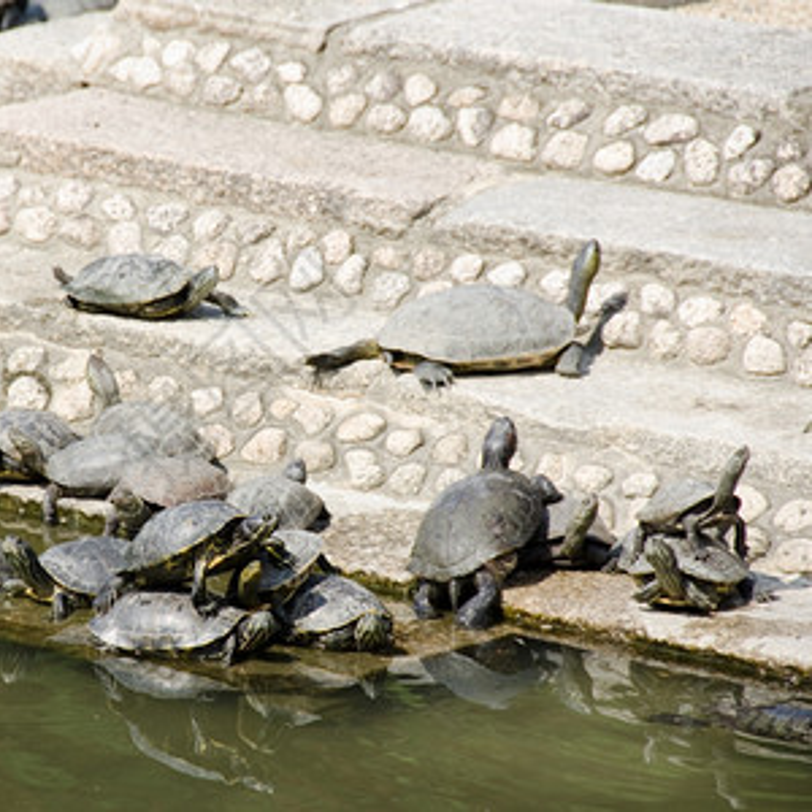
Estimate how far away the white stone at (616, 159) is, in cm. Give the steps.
Endpoints: (592, 159), (636, 159)
Actual size ≈ 19.3 cm
Size in pixels = 636 − 592 = 44 px
Focal length ≈ 3790 px
Distance from the camera = focal length × actual size / size in pixels = 3790 × 19.3 / 44 = 1662.4 cm
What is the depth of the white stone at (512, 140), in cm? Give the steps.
Endpoints: (488, 145), (537, 145)
Actual size ≈ 22.3 cm
Size in pixels = 537 − 488 = 49 px
Distance from the camera = focal length × actual size / size in pixels = 3790 × 22.3 / 49 = 1724.8 cm
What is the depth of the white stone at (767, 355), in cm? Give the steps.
Endpoints: (742, 358), (787, 358)
Actual size ≈ 17.3 cm
Size in pixels = 787 − 742 = 45 px
Distance from the camera = focal length × actual size / size in pixels = 3790 × 17.3 / 45 = 1457.0 cm
